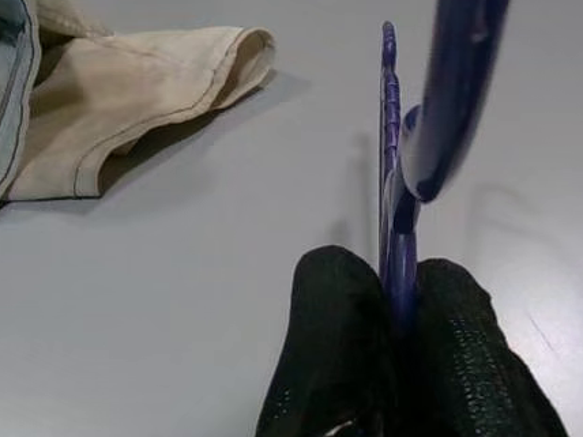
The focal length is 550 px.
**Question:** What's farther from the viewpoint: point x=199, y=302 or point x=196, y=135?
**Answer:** point x=196, y=135

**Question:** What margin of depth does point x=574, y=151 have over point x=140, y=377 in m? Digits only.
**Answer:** 0.087

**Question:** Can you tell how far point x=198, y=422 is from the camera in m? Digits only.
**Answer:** 0.193

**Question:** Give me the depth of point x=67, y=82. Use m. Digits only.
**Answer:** 0.391

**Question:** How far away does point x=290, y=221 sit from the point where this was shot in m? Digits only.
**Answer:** 0.277

